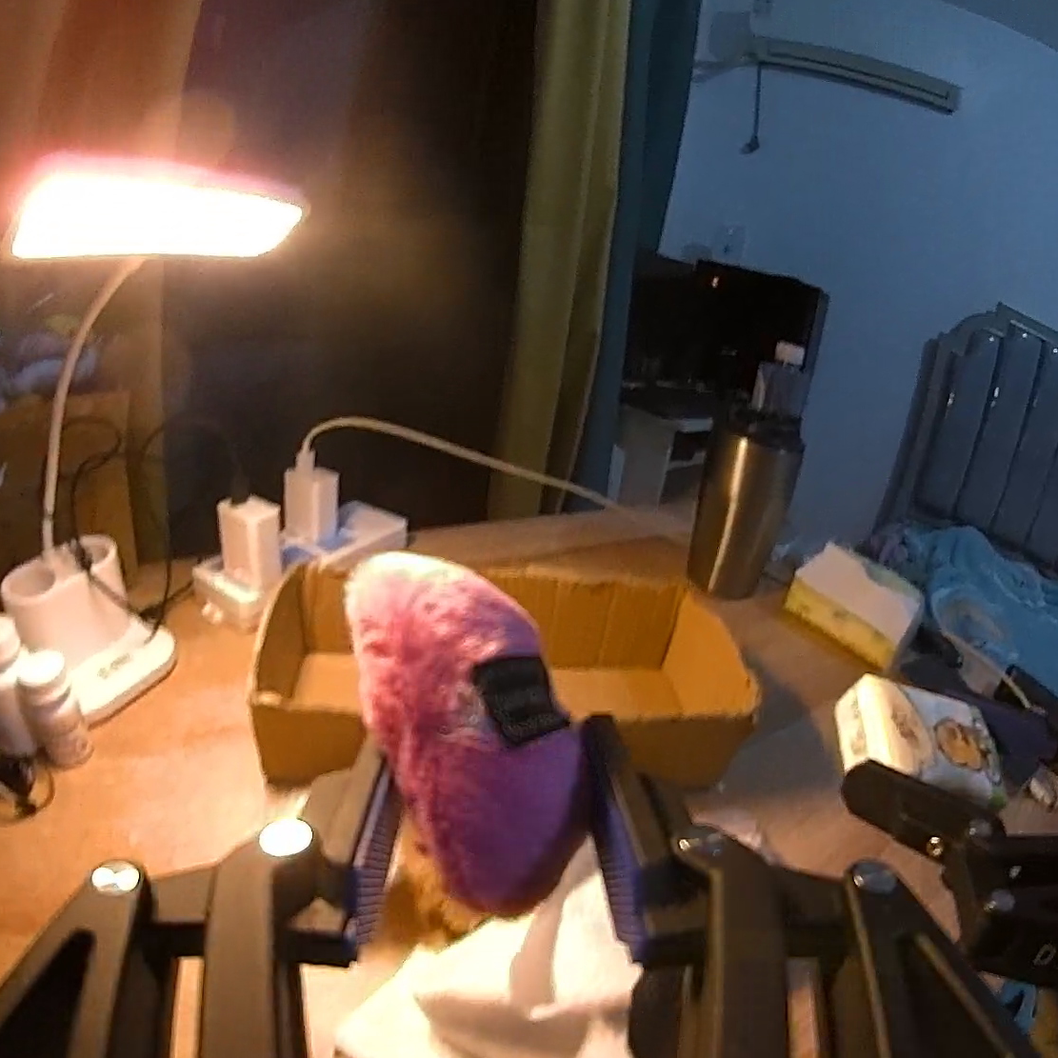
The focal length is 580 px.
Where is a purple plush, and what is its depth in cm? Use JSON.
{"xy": [486, 775], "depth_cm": 8.8}
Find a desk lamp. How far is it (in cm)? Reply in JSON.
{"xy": [131, 212], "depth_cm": 15.3}
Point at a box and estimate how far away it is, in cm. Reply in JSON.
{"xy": [634, 650], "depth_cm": 39.6}
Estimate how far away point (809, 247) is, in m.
1.59
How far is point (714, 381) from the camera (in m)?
1.73
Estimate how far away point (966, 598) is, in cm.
109.9
